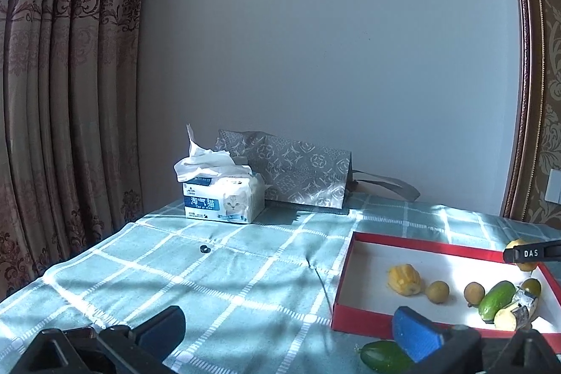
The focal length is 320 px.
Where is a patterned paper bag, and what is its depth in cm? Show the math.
Pixel: (295, 170)
Edges: (275, 202), (290, 139)
Apparent size = √((290 - 275)² + (202 - 139)²) = 65 px
True size ≈ 12.9 cm
Depth = focal length · true size / apparent size = 320 · 12.9 / 65 = 63.5 cm
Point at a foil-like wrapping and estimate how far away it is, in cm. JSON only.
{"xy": [517, 312], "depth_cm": 27.4}
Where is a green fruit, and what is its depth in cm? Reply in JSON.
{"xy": [384, 358], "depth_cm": 24.9}
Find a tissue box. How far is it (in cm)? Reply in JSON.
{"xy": [223, 200], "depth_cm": 53.2}
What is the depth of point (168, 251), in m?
0.45
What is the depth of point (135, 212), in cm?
114.4
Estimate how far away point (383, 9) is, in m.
0.67
